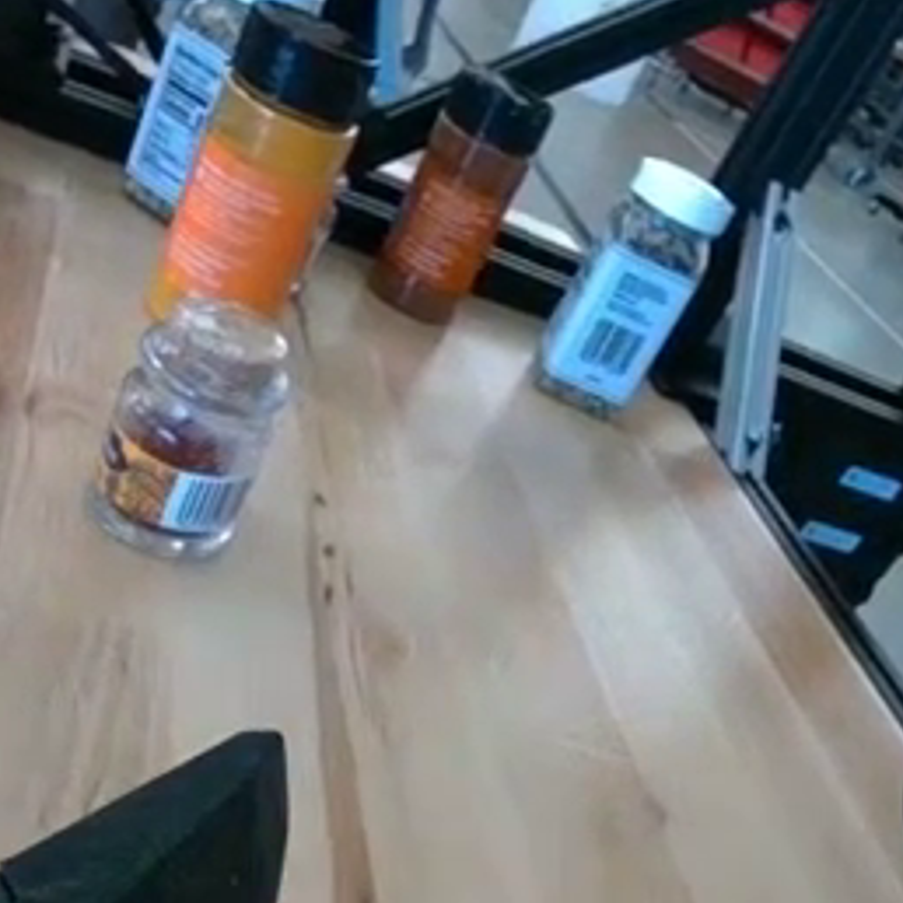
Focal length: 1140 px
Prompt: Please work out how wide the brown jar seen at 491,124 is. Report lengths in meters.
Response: 0.043

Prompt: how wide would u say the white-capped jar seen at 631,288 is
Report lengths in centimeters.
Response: 4.5

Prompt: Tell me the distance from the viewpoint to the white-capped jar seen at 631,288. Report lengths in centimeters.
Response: 48.5

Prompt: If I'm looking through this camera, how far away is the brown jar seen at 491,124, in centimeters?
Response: 47.7

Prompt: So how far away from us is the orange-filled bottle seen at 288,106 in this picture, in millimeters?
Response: 362

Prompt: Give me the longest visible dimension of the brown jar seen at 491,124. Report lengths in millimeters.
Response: 105

